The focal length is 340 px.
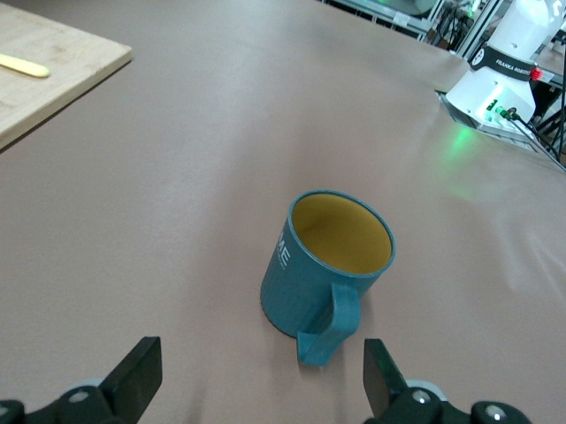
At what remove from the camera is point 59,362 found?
21.1cm

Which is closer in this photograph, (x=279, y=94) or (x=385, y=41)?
(x=279, y=94)

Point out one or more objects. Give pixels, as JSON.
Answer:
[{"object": "cup", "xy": [326, 263]}]

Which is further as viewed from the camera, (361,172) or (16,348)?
(361,172)

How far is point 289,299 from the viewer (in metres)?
0.240

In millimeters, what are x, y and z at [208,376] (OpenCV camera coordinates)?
(-52, 109, 231)

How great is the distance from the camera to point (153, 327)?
0.244 m

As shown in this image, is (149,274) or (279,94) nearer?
(149,274)

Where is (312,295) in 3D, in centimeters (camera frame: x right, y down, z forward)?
(1.8, 5.2, 22.5)

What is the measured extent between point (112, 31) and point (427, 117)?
2.089ft

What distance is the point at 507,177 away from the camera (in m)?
0.630

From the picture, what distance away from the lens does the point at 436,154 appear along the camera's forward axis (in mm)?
611

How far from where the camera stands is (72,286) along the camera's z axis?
0.248 meters

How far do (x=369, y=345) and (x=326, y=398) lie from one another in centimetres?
12.8

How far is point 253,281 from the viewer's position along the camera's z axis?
29.9cm

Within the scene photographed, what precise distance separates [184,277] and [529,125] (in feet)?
2.932

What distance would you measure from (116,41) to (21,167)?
0.353 meters

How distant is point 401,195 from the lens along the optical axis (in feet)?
1.547
